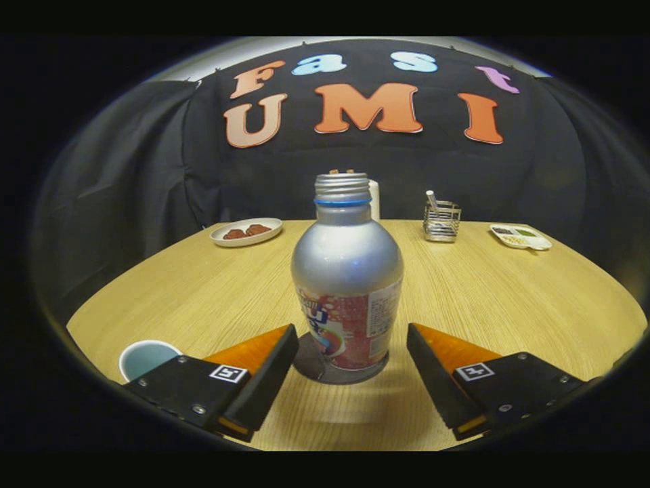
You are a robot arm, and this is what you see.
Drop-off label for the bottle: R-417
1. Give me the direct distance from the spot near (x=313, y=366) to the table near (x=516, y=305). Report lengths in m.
0.29 m
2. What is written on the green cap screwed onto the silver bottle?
The silver bottle has no cap on it; its threaded neck is bare.
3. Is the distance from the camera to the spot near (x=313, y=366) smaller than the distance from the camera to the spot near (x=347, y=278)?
no
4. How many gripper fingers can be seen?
Two
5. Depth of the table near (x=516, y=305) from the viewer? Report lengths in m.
0.21 m
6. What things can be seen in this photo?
There's a silver bottle, a cup-like container, a plate of brown food, a wire holder, a divided white tray, a wooden table, two gripper fingers and colourful letters on a black curtain.
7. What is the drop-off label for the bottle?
The drop-off label for the bottle is R-417.
